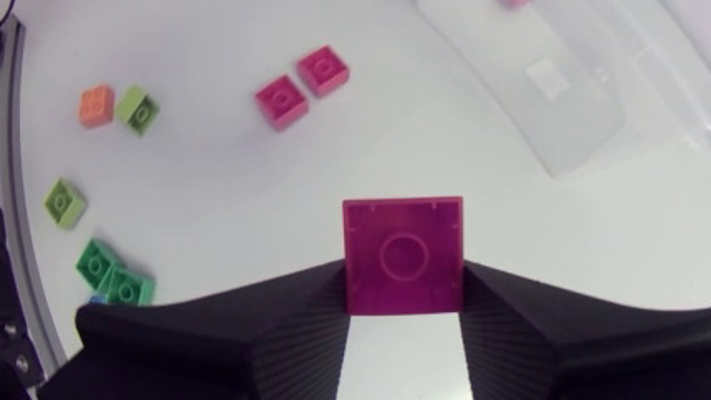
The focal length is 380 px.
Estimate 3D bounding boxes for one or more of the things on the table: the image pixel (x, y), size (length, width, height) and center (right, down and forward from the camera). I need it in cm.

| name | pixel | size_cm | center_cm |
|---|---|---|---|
| lime green toy brick | [134, 108] | [2.8, 2.4, 3.1] | [-19.1, -7.2, 28.3] |

